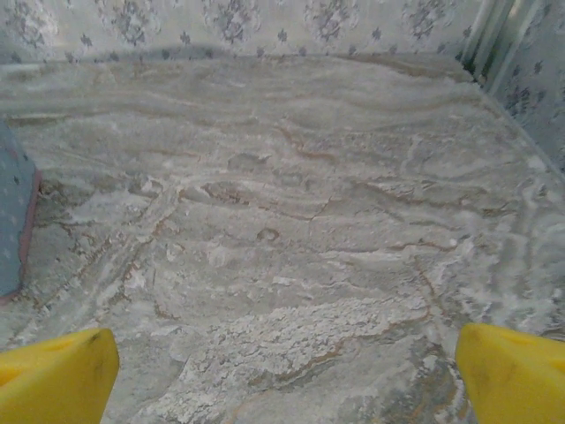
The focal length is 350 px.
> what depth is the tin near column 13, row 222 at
I'd estimate 21.6 cm.
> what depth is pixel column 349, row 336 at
I'd estimate 18.9 cm.
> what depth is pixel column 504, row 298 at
I'd estimate 20.4 cm.
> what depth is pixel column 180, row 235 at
I'd estimate 23.3 cm.
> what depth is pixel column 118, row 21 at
I'd estimate 36.5 cm.
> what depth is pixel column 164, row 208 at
I'd estimate 24.7 cm.
